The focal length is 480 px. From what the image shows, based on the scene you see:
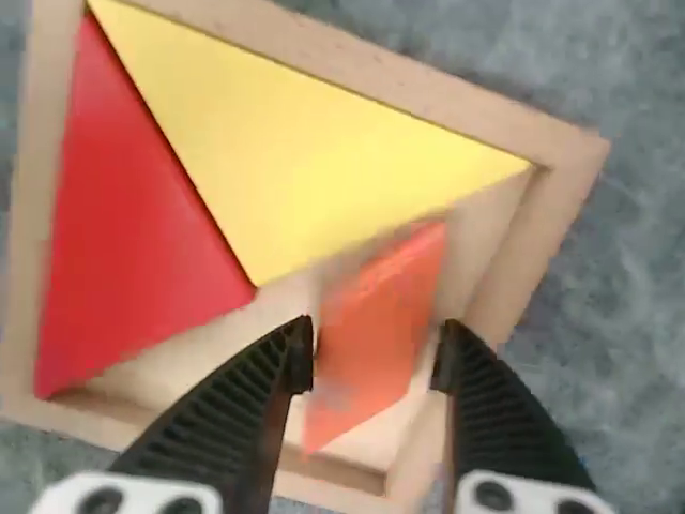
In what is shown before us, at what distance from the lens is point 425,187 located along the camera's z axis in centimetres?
10.8

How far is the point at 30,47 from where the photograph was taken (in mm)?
100

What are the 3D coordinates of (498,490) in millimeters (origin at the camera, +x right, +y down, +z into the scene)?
(23, 36, 75)

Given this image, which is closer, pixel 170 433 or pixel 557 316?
pixel 170 433

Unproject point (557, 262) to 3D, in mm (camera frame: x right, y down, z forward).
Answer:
(50, 1, 119)

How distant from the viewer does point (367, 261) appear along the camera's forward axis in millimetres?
118

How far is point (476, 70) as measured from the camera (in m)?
0.105

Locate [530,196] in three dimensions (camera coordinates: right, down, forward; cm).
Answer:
(4.0, -1.4, 10.8)

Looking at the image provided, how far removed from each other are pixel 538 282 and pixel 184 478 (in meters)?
0.090

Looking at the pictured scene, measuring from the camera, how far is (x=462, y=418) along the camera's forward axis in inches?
3.62

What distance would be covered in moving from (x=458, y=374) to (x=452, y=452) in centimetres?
2.1

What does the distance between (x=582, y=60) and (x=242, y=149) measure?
0.076m

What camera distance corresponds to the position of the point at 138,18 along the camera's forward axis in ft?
0.320

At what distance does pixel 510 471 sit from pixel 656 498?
99 mm

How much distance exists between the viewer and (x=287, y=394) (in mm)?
107

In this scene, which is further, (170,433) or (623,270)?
(623,270)

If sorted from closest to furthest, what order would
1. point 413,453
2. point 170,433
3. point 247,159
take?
point 170,433
point 247,159
point 413,453

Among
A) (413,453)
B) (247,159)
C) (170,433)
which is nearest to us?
(170,433)

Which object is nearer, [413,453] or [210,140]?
[210,140]

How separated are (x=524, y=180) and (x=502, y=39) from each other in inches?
1.20

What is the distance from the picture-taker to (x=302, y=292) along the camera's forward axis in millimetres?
122

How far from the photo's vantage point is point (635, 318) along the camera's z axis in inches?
4.86
